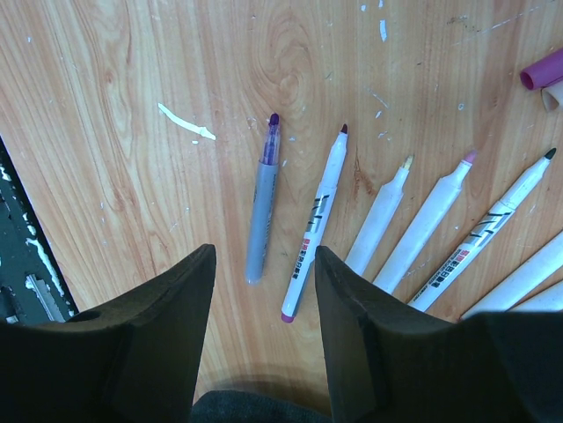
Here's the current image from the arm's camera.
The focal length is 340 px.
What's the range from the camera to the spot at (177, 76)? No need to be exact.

0.17 metres

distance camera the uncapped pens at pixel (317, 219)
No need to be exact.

0.19 metres

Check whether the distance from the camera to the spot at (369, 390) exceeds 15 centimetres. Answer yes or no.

No

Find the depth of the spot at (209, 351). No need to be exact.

0.26 metres

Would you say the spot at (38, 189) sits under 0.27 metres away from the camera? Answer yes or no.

Yes

